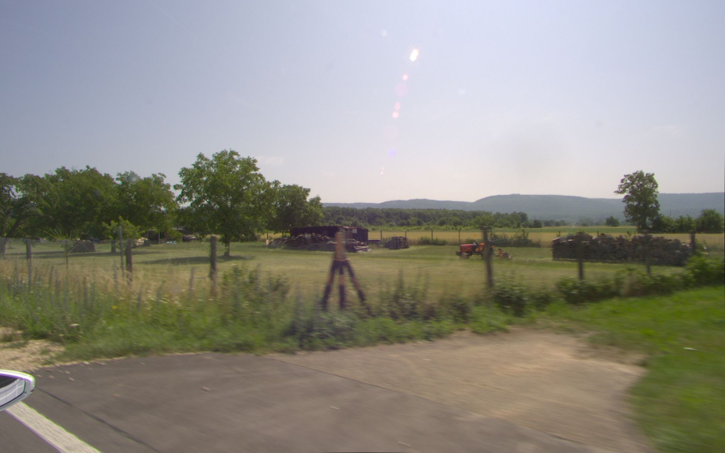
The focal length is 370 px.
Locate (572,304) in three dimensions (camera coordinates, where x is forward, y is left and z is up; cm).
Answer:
(949, -536, -175)

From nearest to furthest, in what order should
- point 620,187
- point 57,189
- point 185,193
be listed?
point 185,193 → point 57,189 → point 620,187

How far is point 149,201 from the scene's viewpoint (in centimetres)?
4143

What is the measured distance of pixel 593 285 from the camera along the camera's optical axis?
985 centimetres

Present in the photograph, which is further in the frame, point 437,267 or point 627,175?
point 627,175

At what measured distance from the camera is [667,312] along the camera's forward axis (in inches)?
364

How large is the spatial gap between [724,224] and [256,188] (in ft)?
261

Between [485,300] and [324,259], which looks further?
[324,259]

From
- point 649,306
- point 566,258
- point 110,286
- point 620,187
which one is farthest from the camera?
point 620,187

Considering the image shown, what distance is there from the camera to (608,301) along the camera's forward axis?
32.8 feet

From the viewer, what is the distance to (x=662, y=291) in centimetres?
1151

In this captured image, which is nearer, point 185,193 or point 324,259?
point 324,259

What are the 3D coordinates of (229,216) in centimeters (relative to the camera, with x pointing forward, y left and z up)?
(2938, 1061, 130)

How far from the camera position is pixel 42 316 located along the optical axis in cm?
601

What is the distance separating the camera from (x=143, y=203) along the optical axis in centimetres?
4153

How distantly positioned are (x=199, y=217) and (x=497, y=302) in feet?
91.4

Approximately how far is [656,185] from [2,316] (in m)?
94.7

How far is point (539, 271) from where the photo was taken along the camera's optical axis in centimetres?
1928

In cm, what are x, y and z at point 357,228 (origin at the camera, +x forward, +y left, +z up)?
(4130, 65, 49)

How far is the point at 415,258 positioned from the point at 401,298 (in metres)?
19.8

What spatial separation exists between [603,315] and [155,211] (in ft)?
141

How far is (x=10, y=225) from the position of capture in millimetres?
34223

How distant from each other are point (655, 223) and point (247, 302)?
88.3m
